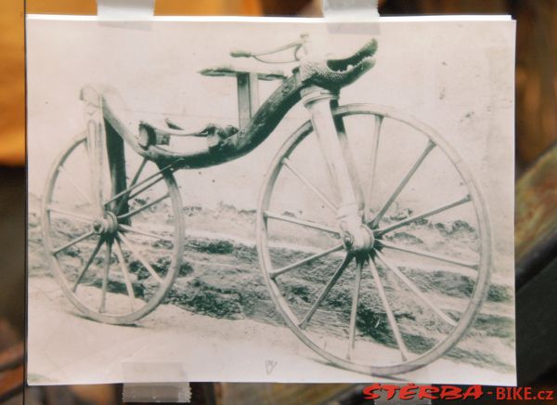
Width of the old photograph please. Roughly is fine. Tell me briefly. Answer: 7 in wide.
